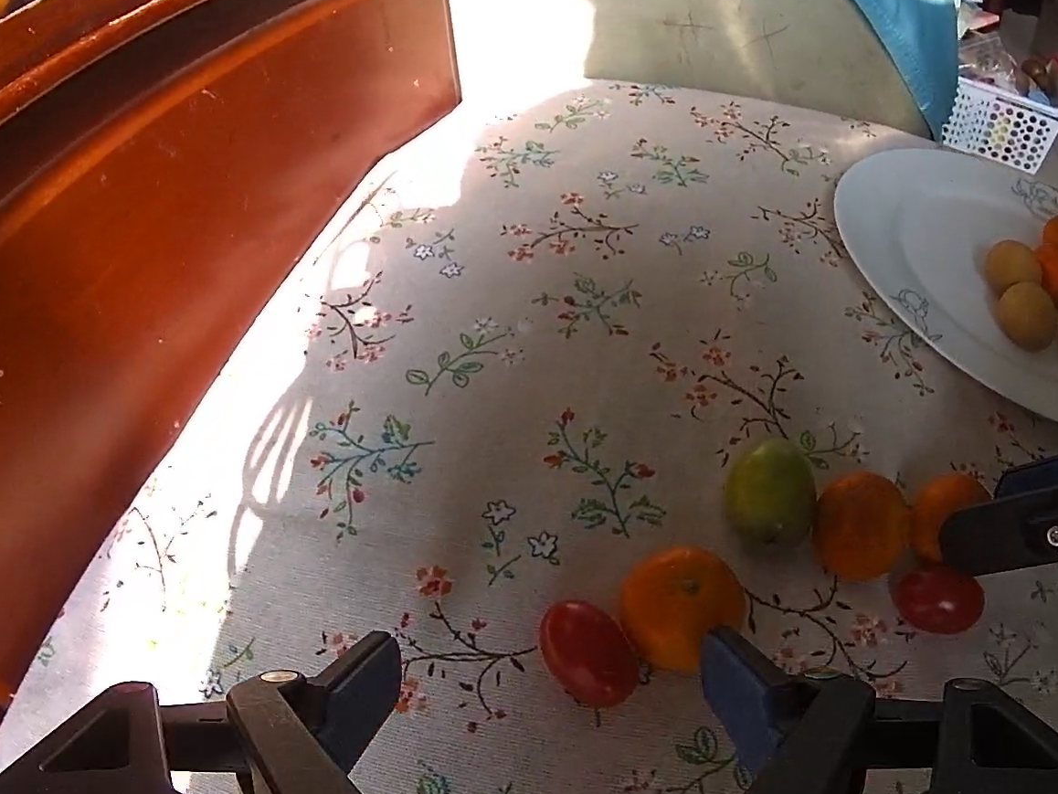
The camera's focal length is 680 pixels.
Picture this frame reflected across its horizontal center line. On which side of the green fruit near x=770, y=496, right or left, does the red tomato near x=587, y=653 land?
left
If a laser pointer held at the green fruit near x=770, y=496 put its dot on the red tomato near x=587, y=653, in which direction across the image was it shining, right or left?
left
